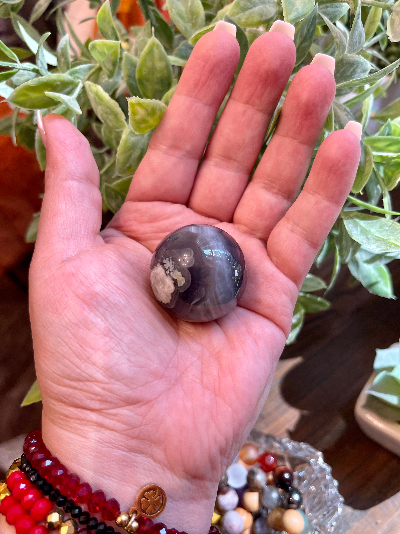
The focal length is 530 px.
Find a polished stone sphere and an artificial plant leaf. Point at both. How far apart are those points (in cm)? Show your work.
Polished stone sphere: pixel (198, 273), depth: about 21.7 cm
Artificial plant leaf: pixel (39, 89), depth: about 21.6 cm
Gap across the image: about 9.9 cm
Depth gap = 21.7 - 21.6 = 0.1 cm
Total distance = sqrt(gap across the image^2 + depth gap^2) = sqrt(9.9^2 + 0.1^2) = 9.9 cm
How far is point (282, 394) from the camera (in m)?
0.303
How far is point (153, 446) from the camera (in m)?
0.211
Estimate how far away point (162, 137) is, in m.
0.248
